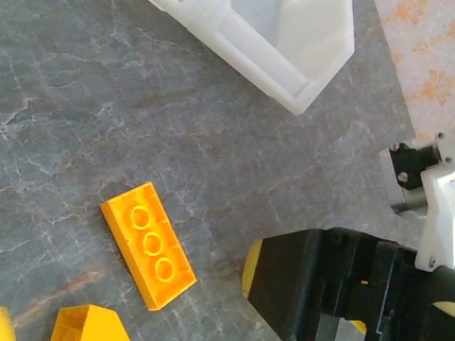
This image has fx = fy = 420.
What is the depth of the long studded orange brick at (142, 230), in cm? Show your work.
True size ≈ 6.3 cm
Endpoints: (125, 193), (173, 297)
Size in pixels = √((173 − 125)² + (297 − 193)²) = 115 px
Depth = focal length × true size ÷ size in pixels = 420 × 6.3 ÷ 115 = 23.0 cm
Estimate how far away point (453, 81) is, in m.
0.612
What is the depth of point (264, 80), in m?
0.319
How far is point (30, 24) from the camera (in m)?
0.231
